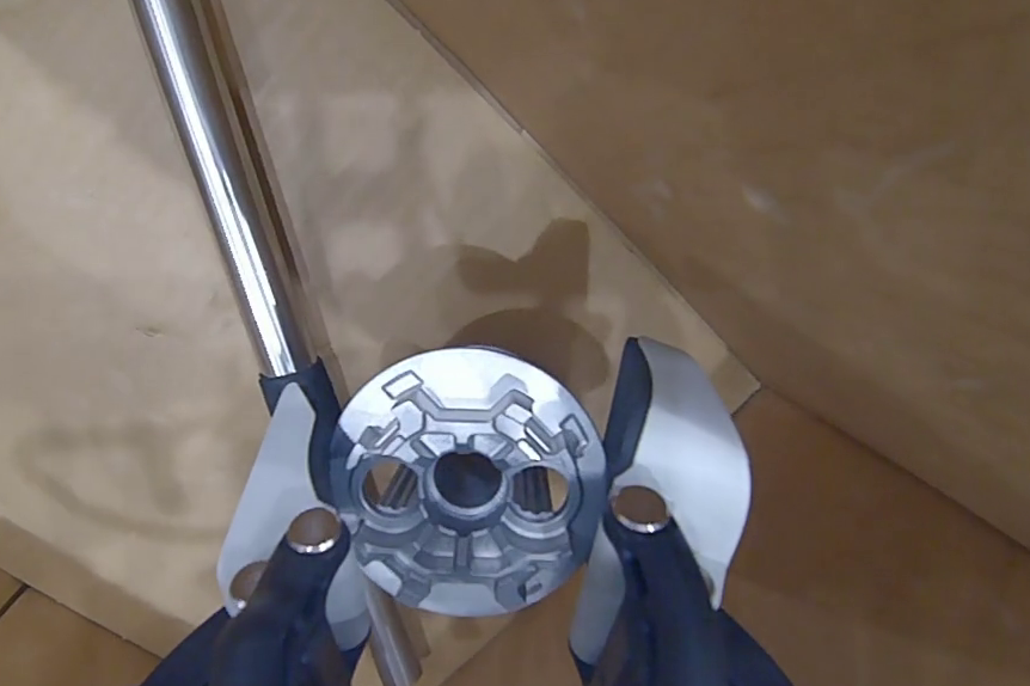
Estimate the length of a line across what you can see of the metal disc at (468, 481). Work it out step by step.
Real size: about 5.1 cm
Endpoints: (468, 347), (468, 616)
Size in the image = 616 - 347 = 269 px
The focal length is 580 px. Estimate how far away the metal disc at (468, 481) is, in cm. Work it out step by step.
Distance = focal length * real size / size in the image = 580 * 5.1 / 269 = 11.0 cm
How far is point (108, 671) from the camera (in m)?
0.187
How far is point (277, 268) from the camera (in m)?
0.146
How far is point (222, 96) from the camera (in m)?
0.136
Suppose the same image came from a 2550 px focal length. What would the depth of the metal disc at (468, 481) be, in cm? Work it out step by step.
Distance = focal length * real size / size in the image = 2550 * 5.1 / 269 = 48.3 cm
